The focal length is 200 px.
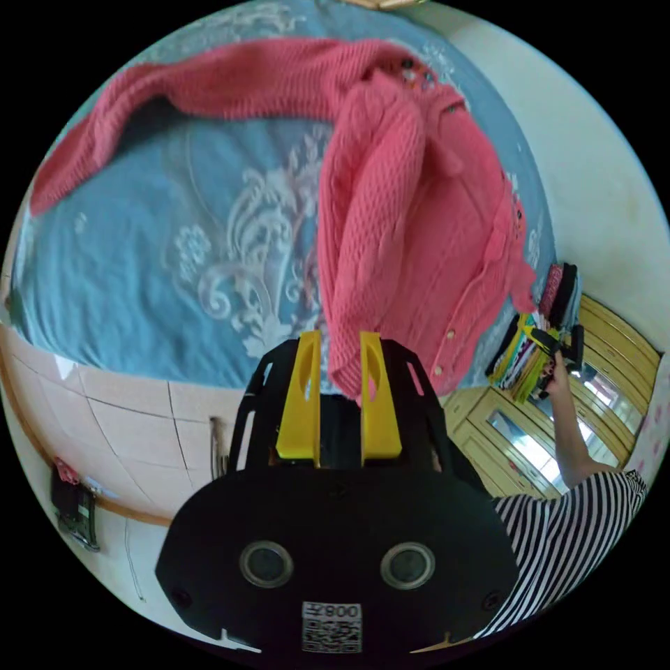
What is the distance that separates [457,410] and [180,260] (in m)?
2.230

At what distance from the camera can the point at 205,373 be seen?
0.230 m

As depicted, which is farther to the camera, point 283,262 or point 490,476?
point 490,476

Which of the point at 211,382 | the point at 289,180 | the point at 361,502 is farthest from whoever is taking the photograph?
the point at 211,382

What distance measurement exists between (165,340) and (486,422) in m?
2.214

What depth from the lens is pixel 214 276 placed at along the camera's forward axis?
0.597 feet

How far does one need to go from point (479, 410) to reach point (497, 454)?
1.611ft

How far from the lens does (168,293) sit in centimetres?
16.4

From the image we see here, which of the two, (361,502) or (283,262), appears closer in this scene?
(361,502)

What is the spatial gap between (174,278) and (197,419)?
110.2cm

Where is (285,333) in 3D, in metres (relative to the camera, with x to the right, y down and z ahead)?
(-0.068, -0.010, 0.249)

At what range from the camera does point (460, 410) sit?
5.555 feet

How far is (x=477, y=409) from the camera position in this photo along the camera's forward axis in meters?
1.569

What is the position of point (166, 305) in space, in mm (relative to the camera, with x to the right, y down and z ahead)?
(-194, -40, 168)

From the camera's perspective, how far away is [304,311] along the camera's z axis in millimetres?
245

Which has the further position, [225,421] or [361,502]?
[225,421]

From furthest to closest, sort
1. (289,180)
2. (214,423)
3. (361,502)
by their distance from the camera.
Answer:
(214,423)
(289,180)
(361,502)

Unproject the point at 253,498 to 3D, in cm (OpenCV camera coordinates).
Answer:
(-2.5, 4.6, 4.3)

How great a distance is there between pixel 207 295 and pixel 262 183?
0.135 metres

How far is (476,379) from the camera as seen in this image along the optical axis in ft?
2.198

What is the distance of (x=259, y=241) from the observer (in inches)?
7.30

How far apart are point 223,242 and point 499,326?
0.791 metres

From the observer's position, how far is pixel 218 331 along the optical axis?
0.211 metres
